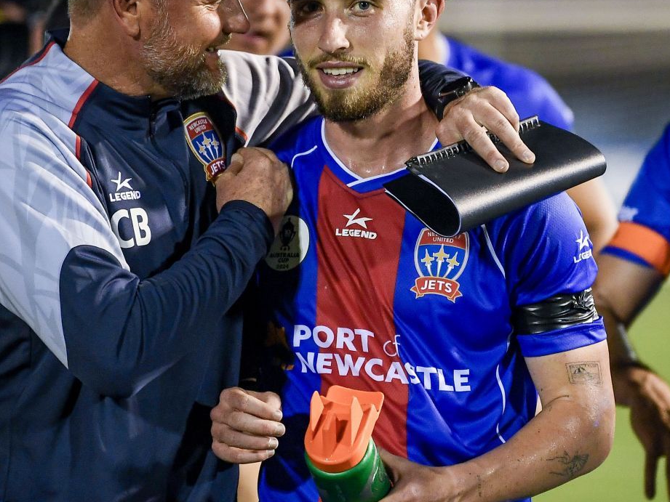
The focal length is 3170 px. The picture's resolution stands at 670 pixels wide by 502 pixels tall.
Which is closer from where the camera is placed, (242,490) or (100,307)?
(100,307)

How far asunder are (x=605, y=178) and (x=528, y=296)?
26007 mm

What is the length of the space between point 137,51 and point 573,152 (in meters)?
0.86

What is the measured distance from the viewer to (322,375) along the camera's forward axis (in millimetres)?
5949

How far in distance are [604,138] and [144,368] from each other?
30494 millimetres

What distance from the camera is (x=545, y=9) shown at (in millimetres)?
34832

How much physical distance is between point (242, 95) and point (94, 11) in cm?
62

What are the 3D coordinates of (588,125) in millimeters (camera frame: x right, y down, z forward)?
(2857, -1417, 35561)

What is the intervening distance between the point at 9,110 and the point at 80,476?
0.67 metres

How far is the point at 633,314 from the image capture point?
8278mm

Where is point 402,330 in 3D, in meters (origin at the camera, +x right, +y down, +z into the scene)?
(0.13, 0.15, 5.90)

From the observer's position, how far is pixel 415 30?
6.06m

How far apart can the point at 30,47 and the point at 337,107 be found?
366 cm

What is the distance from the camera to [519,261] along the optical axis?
5.83m

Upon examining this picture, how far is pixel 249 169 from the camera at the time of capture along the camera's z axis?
5.92m

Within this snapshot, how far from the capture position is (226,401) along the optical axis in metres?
5.62

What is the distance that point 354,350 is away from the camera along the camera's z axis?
5930 mm

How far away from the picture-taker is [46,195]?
555 cm

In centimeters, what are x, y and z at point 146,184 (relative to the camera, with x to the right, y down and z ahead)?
(-35, -12, 592)
